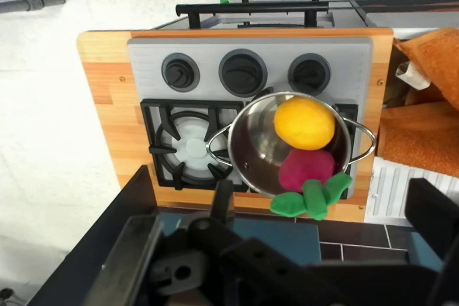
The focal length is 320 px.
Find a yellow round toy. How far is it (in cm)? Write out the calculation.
Location: (303, 120)
Edges: (275, 112), (332, 135)
Span in the image = √((332 - 275)² + (135 - 112)²) = 61 px
Real span ≈ 6.2 cm
Distance from the camera = focal length · real span / span in the image = 320 · 6.2 / 61 = 32.5 cm
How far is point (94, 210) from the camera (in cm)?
146.9
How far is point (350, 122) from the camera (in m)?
0.346
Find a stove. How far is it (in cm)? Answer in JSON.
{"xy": [201, 75], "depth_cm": 38.2}
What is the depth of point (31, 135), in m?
1.314
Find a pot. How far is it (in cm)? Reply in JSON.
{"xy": [259, 151], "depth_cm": 38.7}
